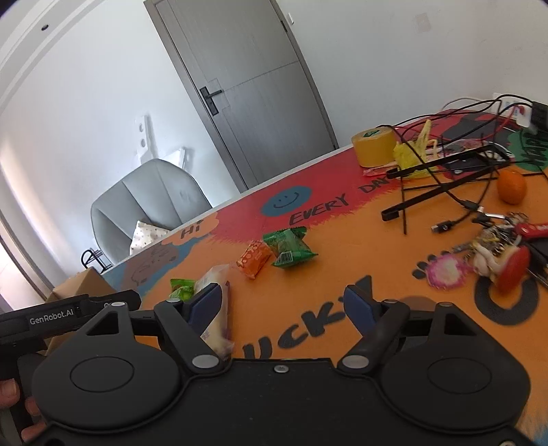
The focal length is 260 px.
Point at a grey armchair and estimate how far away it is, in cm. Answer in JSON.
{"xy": [158, 194], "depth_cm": 95.1}
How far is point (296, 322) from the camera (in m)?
0.23
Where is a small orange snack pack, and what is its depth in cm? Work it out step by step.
Position in the image: (257, 253)
Endpoints: (245, 251), (263, 265)
Size in the image = sqrt((263 - 245)^2 + (265 - 251)^2) = 23 px
Physical size: about 2.8 cm
Depth = focal length * physical size / size in the image = 260 * 2.8 / 23 = 31.7 cm
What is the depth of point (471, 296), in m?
0.17
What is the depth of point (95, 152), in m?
1.63
